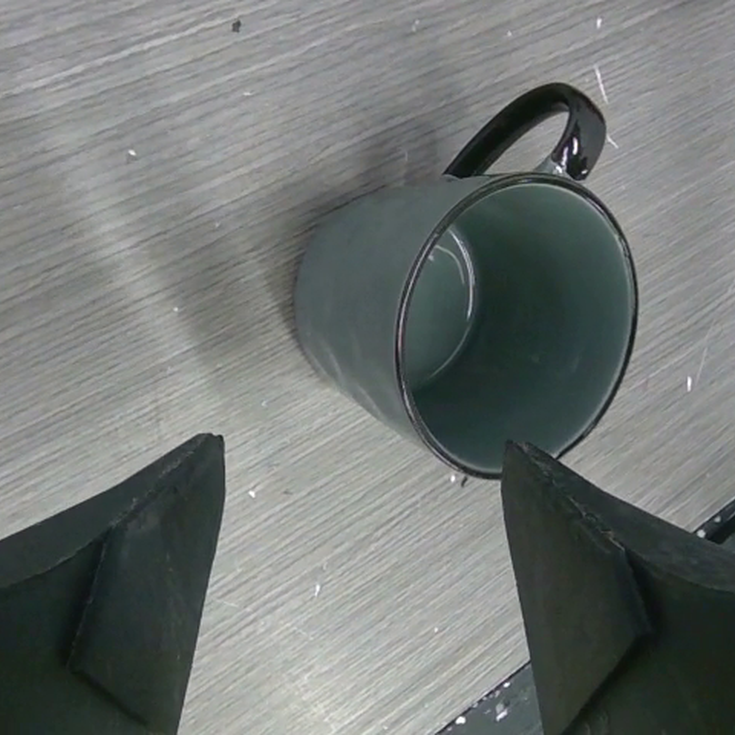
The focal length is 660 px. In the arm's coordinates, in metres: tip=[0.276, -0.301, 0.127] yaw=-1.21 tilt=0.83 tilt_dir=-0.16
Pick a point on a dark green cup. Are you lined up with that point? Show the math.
Dark green cup: at (469, 284)
Going straight down, the gripper lands at: (226, 374)
Gap right in the picture ~ 0.102 m
Gap up in the picture ~ 0.031 m
Picture right, in the arm's axes = (cos(yaw), sin(yaw)) = (cos(-1.21), sin(-1.21)) = (0.353, -0.936)
Picture up, in the arm's axes = (-sin(yaw), cos(yaw)) = (0.936, 0.353)
Move = gap right * picture right + gap up * picture up = 0.102 * (0.353, -0.936) + 0.031 * (0.936, 0.353) = (0.065, -0.085) m
Target = tip + move = (0.276, -0.301) + (0.065, -0.085) = (0.341, -0.386) m
Distance to move = sqrt(0.065**2 + (-0.085)**2) = 0.107 m
Lined up (within 0.02 m)? 0.107 >= 0.02, so no
